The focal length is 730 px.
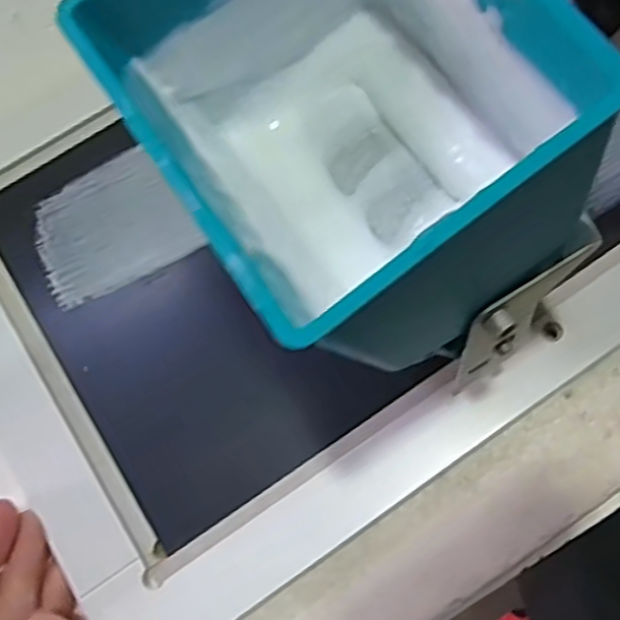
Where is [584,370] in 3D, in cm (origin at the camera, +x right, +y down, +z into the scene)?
(11.6, 2.5, 29.6)

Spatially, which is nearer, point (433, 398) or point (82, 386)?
point (433, 398)

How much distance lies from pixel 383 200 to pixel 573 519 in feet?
0.502

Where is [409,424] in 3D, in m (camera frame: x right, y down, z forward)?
(0.040, 0.046, 0.290)

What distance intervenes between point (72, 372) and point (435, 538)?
0.549 ft

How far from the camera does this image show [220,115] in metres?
0.248

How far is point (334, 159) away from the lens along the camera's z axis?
24.0 cm

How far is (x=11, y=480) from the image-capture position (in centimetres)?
31.7

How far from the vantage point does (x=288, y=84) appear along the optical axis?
0.247 m

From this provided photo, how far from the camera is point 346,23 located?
0.239 meters

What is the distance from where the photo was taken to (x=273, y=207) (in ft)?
0.772

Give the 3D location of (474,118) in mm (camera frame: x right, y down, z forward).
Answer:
(50, -58, 217)

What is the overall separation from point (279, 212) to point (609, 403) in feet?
0.528

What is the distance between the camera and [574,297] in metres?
0.299

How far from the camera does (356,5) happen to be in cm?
23.7

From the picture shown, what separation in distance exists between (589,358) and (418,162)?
0.127 meters

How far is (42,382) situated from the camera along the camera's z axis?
0.329m

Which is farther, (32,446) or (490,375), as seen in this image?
(32,446)

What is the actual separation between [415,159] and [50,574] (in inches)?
8.41

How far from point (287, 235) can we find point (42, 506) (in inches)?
6.37
